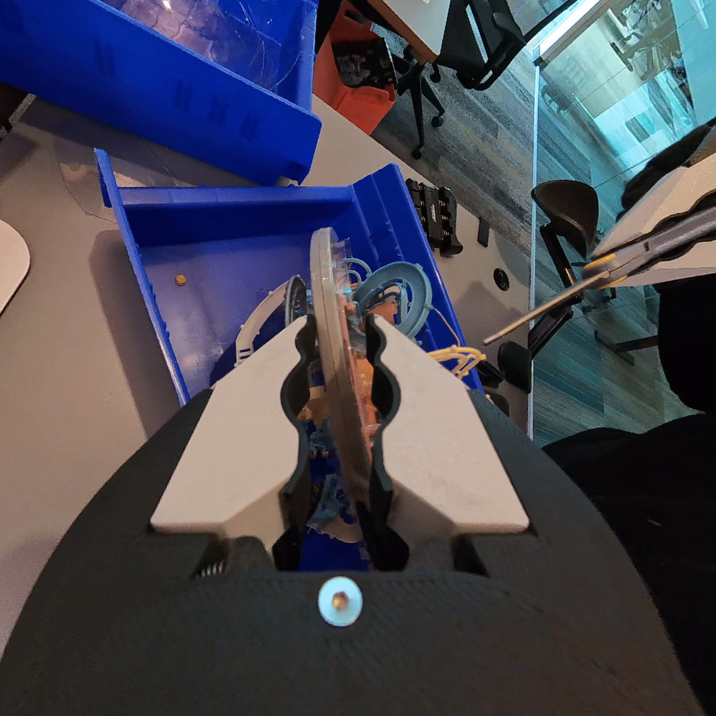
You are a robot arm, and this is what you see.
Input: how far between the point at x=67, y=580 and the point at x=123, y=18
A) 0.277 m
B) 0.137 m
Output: A) 0.277 m
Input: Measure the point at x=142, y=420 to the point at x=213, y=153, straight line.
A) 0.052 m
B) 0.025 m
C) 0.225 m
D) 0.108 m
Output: C) 0.225 m
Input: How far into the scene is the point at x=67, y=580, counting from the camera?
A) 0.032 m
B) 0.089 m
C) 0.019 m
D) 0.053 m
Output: D) 0.053 m
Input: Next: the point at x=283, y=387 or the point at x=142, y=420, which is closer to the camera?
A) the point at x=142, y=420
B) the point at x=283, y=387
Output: B) the point at x=283, y=387
